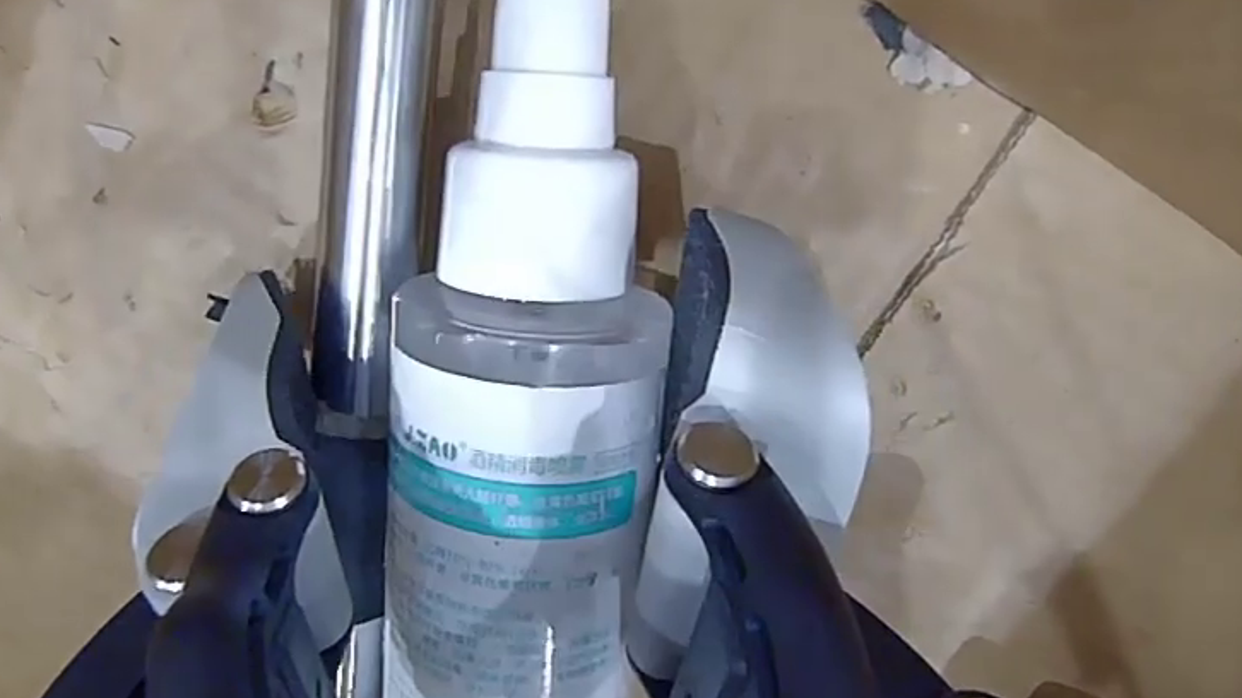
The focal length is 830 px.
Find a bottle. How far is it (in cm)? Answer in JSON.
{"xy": [531, 348], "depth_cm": 9.6}
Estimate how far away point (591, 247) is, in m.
0.099
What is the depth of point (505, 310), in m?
0.101
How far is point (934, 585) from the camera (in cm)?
14.0
